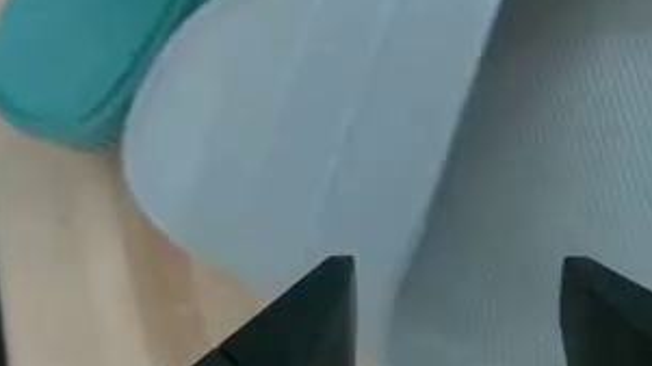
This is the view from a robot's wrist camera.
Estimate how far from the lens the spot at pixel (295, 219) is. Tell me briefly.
From the lens, the spot at pixel (295, 219) is about 14.7 cm away.
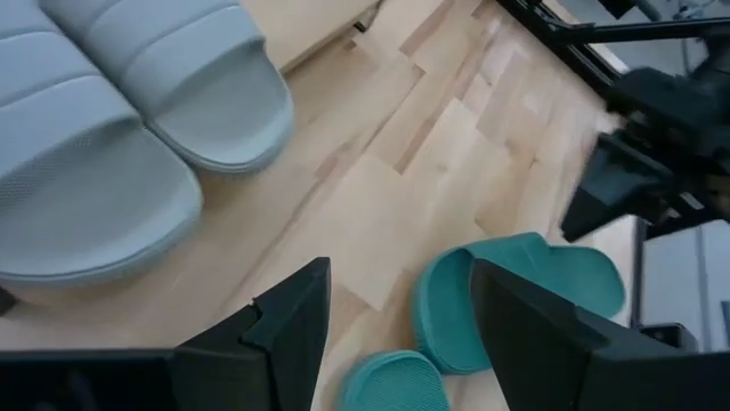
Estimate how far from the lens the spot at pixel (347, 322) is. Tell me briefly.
From the lens, the spot at pixel (347, 322) is about 28.4 cm away.
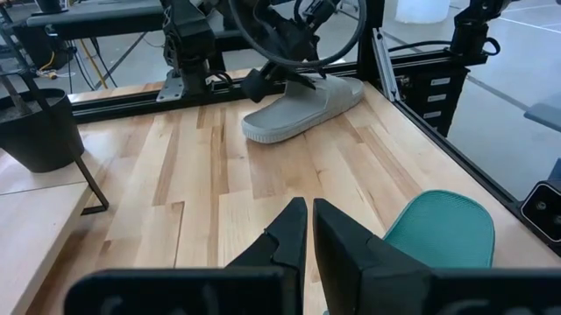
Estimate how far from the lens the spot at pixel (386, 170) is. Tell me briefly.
From the lens, the spot at pixel (386, 170) is about 38.3 cm away.
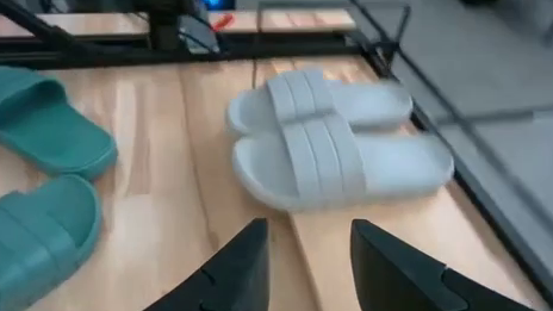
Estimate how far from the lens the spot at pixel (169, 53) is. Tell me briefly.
From the lens, the spot at pixel (169, 53) is about 65.8 cm away.
